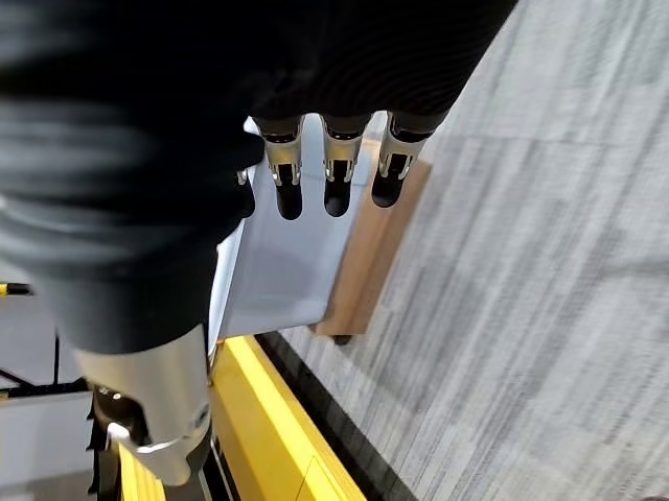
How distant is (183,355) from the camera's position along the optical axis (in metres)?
0.068

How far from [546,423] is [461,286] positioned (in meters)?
0.249

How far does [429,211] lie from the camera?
2.276ft

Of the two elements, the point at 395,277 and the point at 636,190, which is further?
the point at 395,277

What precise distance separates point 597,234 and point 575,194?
6.7cm

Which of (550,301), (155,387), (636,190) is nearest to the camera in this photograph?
(155,387)

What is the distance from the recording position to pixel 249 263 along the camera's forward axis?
1.855 ft

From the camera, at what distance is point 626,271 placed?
0.439 metres

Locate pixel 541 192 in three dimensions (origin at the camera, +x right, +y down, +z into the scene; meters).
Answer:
(0.357, -0.122, 0.527)

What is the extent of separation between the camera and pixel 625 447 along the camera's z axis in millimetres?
427

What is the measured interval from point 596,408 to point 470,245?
305 millimetres

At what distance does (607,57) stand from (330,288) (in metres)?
0.590

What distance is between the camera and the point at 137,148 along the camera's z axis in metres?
0.047

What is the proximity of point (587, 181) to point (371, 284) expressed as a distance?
43.4 centimetres

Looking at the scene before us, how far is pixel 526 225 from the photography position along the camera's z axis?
0.542 meters

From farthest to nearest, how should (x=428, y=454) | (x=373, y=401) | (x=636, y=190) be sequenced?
(x=373, y=401)
(x=428, y=454)
(x=636, y=190)

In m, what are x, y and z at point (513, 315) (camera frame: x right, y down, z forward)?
(0.325, 0.079, 0.550)

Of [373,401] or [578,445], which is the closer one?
[578,445]

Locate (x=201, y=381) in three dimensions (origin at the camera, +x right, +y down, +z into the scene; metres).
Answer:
(-0.028, 0.027, 0.077)

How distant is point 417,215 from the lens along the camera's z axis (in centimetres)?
71.7

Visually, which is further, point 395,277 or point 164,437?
point 395,277

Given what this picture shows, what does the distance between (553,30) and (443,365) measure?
604 millimetres

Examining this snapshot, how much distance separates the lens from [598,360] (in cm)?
45.8
